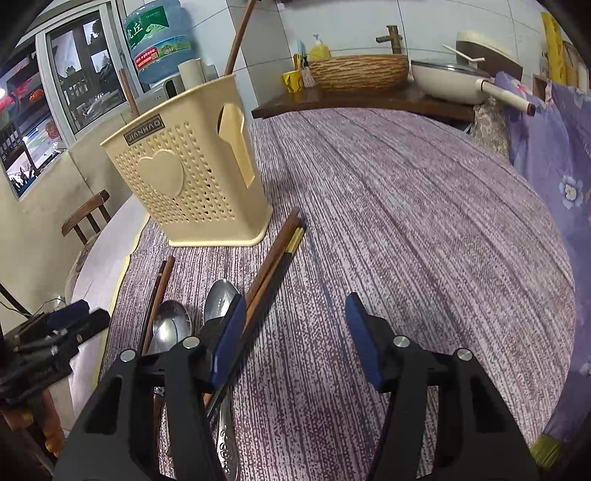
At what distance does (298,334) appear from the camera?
0.492 ft

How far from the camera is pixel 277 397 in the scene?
0.120 m

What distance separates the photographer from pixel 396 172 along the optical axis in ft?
0.856

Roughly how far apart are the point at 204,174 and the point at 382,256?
0.161 metres

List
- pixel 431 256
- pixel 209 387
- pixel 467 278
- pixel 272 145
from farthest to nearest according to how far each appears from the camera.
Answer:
pixel 272 145 → pixel 431 256 → pixel 467 278 → pixel 209 387

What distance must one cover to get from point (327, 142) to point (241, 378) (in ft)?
1.184

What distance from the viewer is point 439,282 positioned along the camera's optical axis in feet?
0.490

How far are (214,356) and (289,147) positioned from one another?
37.2 cm

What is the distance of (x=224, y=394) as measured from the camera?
122 millimetres

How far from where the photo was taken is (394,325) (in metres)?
0.138

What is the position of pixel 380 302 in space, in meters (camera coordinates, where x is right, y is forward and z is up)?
(0.062, 0.153, -0.045)

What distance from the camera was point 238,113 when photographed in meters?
0.174

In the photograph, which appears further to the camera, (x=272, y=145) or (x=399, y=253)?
(x=272, y=145)

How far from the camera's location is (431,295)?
0.472 ft

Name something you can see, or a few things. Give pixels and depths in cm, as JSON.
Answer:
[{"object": "pan", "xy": [447, 79], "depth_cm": 40.7}, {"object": "round table", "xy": [424, 221], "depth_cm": 19.6}]

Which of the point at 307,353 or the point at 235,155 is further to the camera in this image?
the point at 235,155

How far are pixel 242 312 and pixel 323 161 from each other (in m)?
0.257

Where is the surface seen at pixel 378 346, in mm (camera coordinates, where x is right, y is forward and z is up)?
(31, 74, -40)
